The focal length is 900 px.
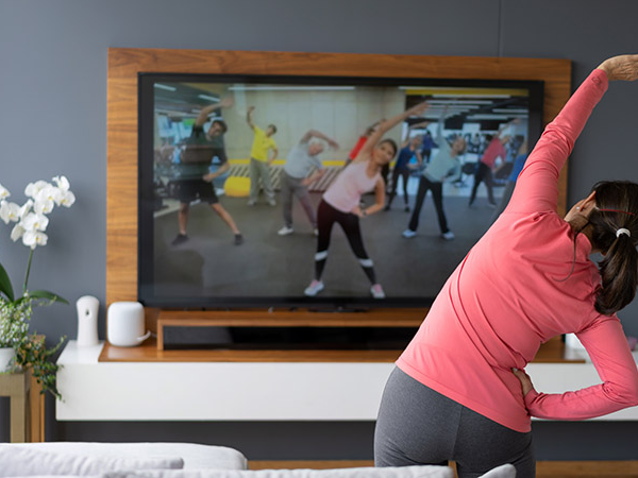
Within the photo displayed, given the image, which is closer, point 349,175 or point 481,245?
point 481,245

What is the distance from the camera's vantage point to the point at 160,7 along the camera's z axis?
3.89 m

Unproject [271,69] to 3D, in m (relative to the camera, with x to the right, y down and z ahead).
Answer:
(-0.20, -0.73, 3.88)

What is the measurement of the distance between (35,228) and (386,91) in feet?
5.14

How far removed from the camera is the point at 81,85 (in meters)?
3.90

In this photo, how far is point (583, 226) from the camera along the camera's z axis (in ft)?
6.71

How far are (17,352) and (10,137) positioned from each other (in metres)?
0.94

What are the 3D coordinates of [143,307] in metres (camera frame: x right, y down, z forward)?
(-0.75, 0.29, 3.91)

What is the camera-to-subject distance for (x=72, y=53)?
3.89 m

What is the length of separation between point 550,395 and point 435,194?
6.28 feet

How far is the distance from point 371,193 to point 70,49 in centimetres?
142

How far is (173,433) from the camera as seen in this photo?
13.2 ft

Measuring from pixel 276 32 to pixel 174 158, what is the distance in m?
0.70

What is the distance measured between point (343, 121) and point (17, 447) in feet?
7.46

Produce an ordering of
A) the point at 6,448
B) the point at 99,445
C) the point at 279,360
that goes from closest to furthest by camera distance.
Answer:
the point at 6,448, the point at 99,445, the point at 279,360

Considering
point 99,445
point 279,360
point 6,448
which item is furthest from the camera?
point 279,360

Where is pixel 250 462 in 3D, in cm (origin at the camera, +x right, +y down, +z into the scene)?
(-30, 100, 404)

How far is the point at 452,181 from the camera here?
3.96 m

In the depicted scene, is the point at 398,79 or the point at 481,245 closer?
the point at 481,245

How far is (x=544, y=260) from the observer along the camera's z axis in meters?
1.98

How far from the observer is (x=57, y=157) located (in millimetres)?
3924

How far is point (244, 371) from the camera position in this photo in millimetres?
3716
